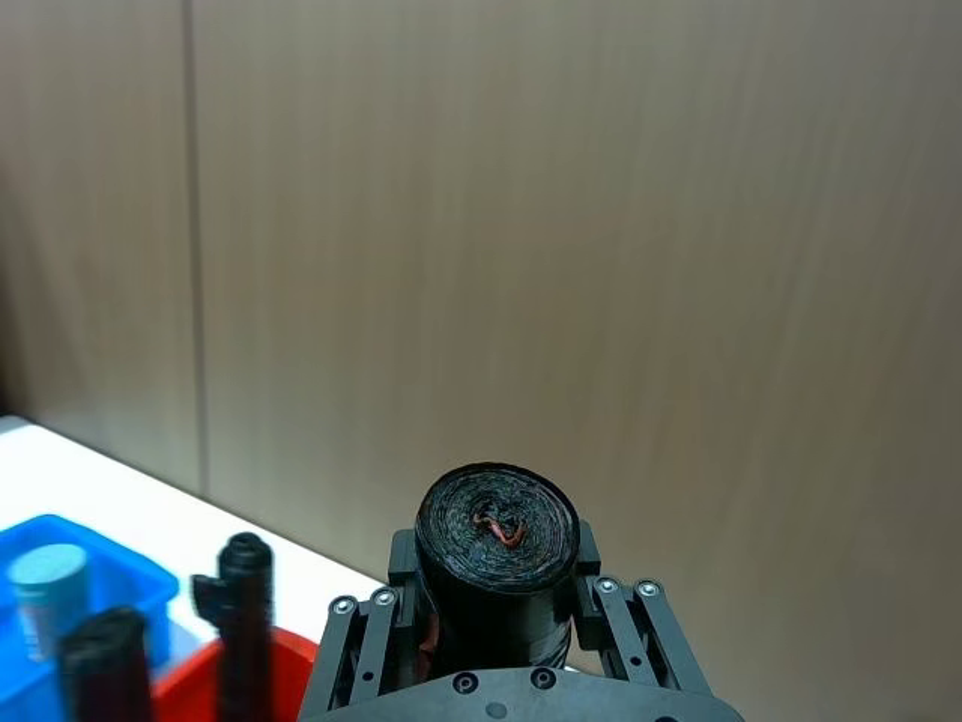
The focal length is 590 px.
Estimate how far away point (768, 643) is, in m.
0.448
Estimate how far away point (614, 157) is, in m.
0.415
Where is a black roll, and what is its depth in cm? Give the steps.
Pixel: (496, 527)
Edge pixels: (423, 572), (574, 560)
Size in pixels = sqrt((574 - 423)**2 + (572 - 560)**2) = 151 px
True size ~ 3.4 cm
Distance = focal length * true size / size in pixels = 590 * 3.4 / 151 = 13.3 cm
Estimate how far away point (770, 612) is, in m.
0.442
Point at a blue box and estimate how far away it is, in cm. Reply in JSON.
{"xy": [125, 578], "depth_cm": 48.6}
